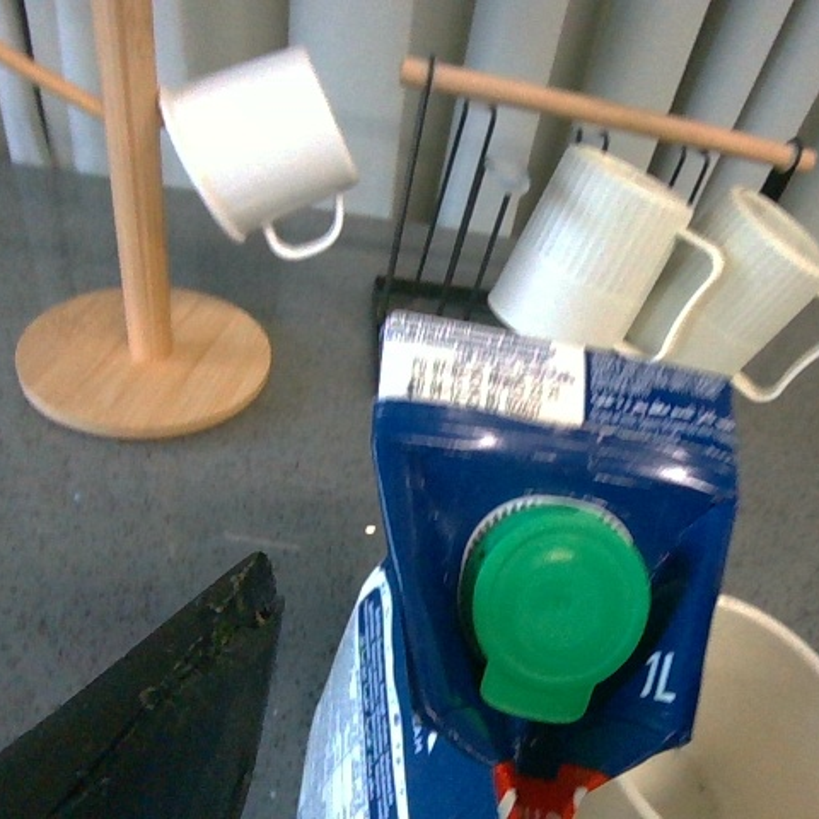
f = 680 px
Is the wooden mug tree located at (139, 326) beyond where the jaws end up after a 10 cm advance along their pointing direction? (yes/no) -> yes
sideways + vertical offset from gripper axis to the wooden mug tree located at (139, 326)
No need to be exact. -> left 19 cm and down 7 cm
